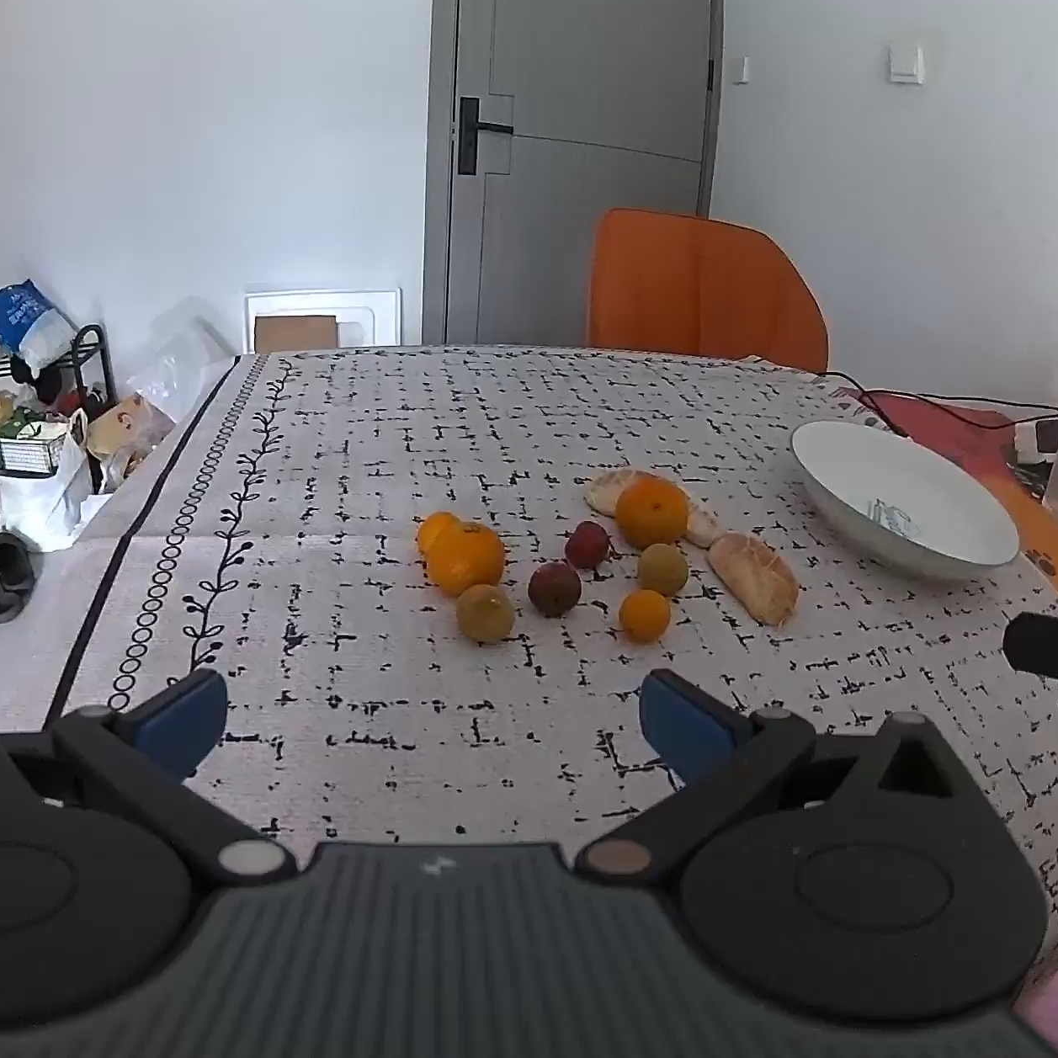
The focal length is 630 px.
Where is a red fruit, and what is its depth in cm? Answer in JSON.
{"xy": [590, 543], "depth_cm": 33.1}
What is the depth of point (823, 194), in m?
1.130
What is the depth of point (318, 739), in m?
0.233
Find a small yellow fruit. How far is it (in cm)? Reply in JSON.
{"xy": [482, 608], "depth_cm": 28.0}
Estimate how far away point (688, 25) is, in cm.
132.4
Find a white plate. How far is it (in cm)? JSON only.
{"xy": [889, 493], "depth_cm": 41.5}
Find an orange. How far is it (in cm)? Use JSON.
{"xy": [464, 558], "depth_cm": 30.3}
